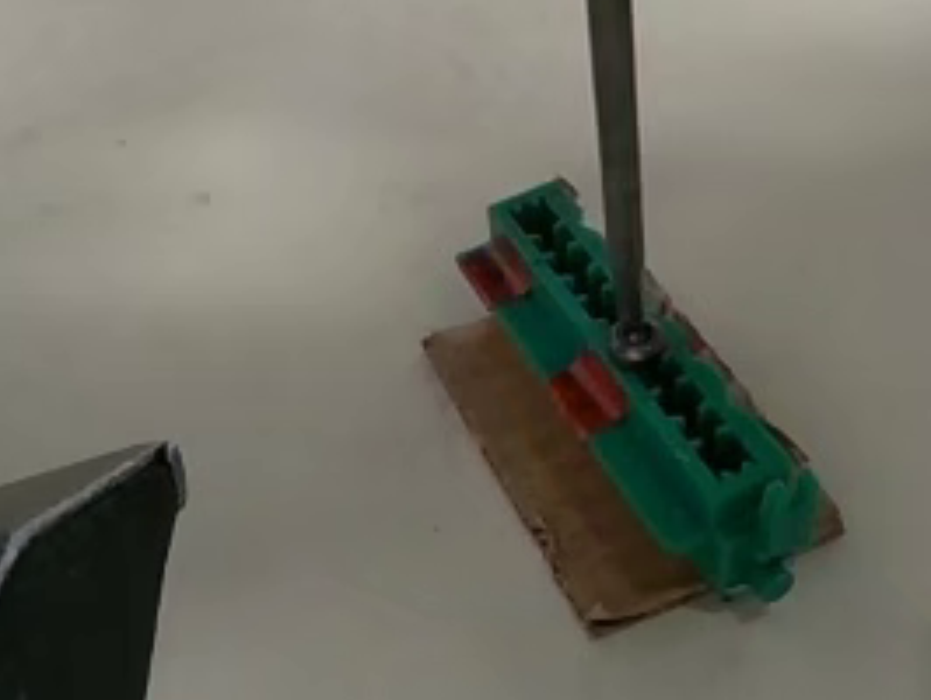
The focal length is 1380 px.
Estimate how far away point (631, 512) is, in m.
0.13
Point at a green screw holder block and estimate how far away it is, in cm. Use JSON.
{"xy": [680, 442], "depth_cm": 12.1}
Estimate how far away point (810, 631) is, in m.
0.13
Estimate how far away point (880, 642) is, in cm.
12.6
